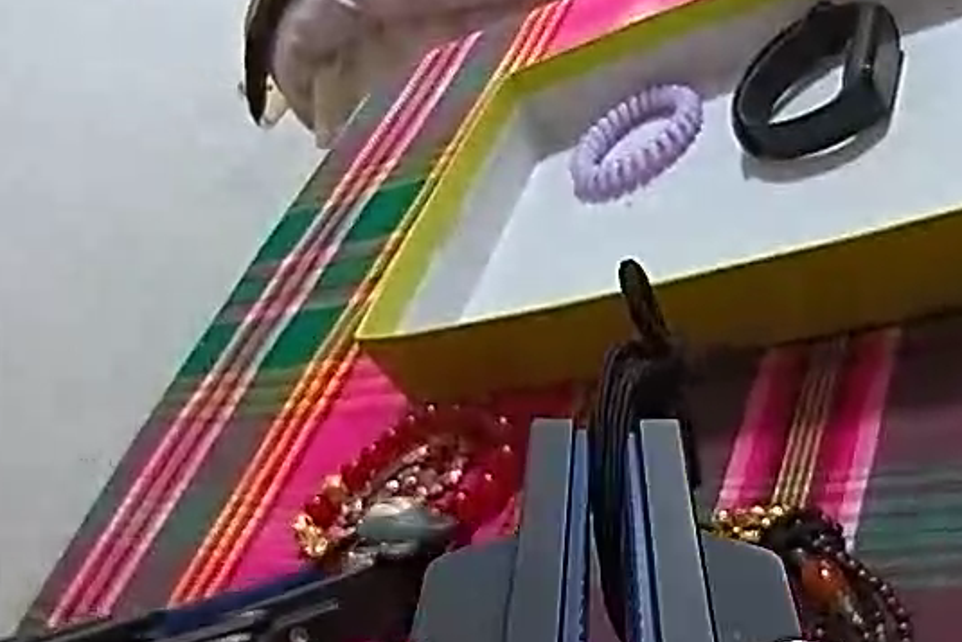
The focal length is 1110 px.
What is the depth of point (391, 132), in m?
0.57
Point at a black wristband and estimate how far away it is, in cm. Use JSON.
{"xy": [855, 36], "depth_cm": 34.7}
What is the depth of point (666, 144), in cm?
38.8
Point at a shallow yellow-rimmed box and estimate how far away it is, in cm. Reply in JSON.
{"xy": [955, 150], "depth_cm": 30.7}
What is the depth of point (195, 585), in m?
0.35
